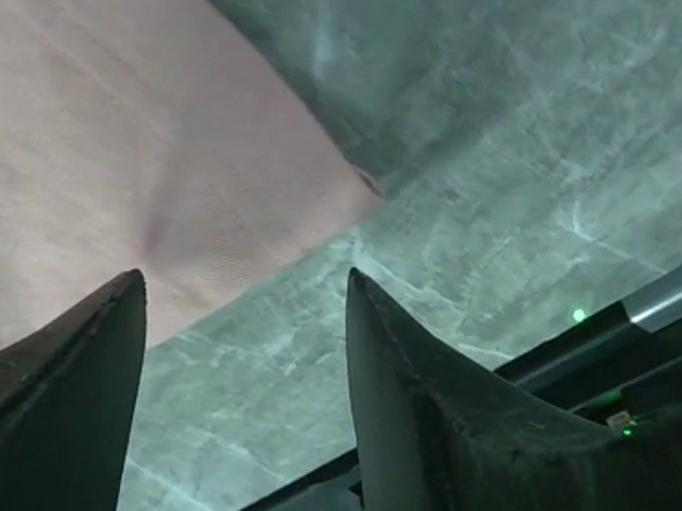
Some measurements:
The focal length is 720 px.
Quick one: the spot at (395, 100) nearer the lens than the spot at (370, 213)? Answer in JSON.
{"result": true}
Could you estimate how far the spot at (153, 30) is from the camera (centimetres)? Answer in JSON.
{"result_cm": 11.9}
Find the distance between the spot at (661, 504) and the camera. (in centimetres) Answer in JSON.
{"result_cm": 3.8}
